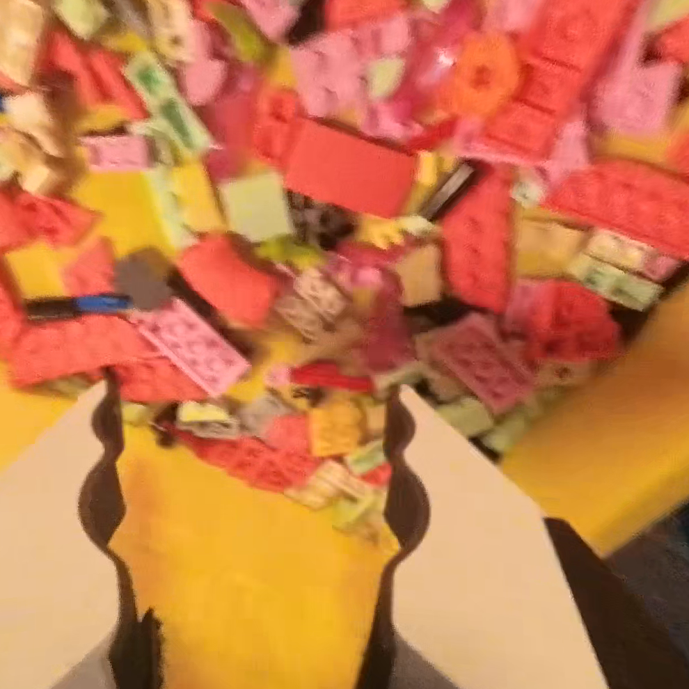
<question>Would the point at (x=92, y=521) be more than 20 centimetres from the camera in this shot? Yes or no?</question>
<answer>no</answer>
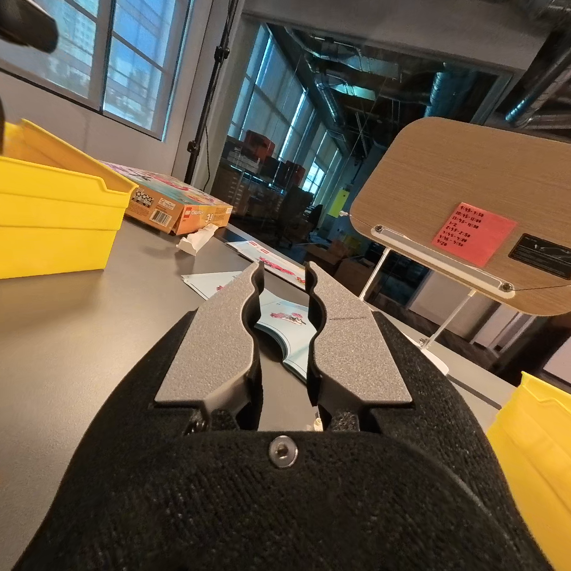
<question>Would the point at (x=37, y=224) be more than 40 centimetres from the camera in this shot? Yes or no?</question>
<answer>no</answer>
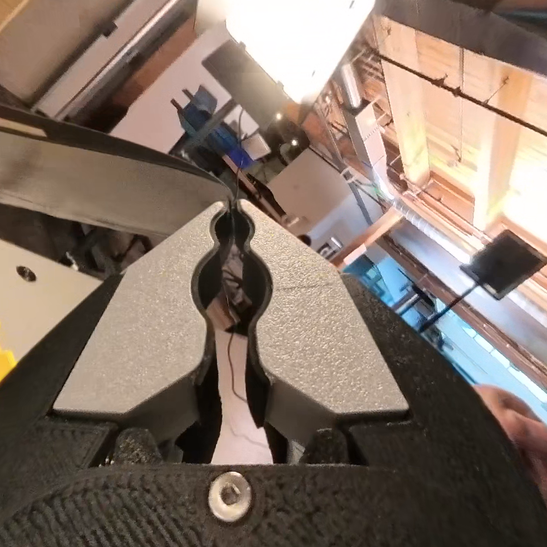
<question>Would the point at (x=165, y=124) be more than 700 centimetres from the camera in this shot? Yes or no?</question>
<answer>no</answer>
